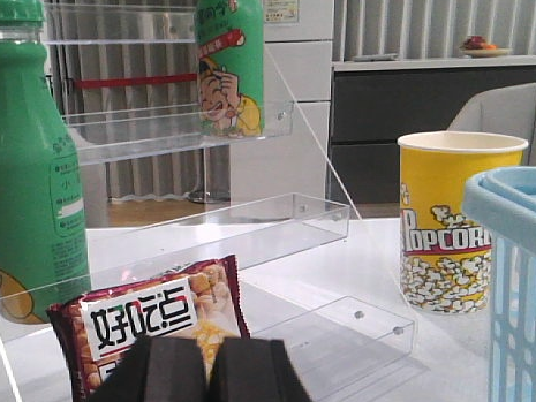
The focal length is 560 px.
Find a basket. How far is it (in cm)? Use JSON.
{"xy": [526, 206], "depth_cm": 30.5}
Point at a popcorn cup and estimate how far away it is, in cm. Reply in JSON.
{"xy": [446, 247], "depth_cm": 57.0}
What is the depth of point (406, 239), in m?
0.603
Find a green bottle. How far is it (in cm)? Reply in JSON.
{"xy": [27, 162], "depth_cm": 34.9}
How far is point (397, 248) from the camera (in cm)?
80.3
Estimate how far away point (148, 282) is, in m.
0.376
